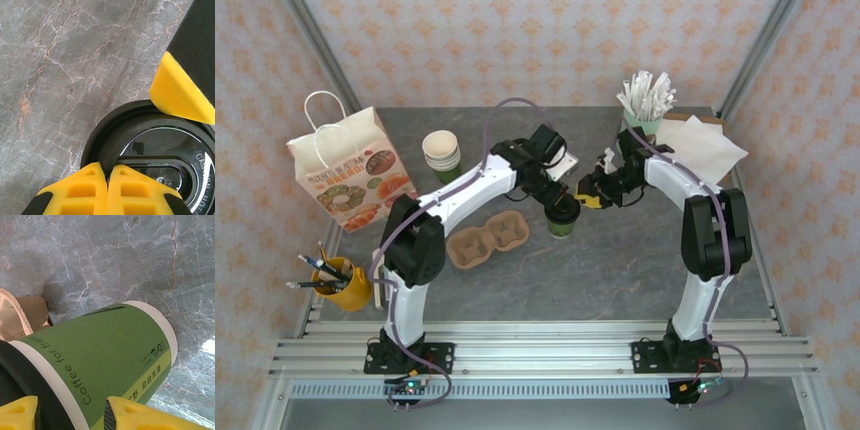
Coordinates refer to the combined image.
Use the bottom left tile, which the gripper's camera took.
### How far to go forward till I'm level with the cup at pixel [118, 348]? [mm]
About 39 mm.

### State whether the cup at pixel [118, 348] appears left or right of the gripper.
Right.

